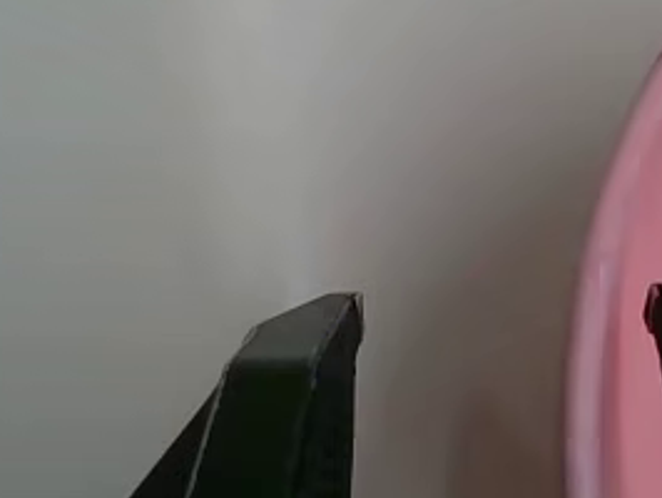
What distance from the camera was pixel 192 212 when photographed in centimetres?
15.0

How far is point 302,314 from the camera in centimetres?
8.8

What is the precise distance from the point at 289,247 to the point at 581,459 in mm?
75

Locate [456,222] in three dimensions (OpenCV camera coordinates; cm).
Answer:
(1.9, -0.4, 14.7)

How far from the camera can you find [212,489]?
69 millimetres

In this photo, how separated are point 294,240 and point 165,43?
0.129 ft

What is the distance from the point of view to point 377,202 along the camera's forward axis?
150 mm

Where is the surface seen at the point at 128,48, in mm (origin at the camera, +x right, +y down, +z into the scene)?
(-31, -32, 160)

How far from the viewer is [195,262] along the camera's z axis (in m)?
0.15

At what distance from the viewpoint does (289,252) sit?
0.485ft

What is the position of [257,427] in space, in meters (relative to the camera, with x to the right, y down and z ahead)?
(-0.005, 0.013, 0.073)

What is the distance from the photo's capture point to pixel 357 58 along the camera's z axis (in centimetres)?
15.9

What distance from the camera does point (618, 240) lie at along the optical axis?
0.09 meters

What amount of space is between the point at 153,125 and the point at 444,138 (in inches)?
1.76

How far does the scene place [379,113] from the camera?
155 millimetres
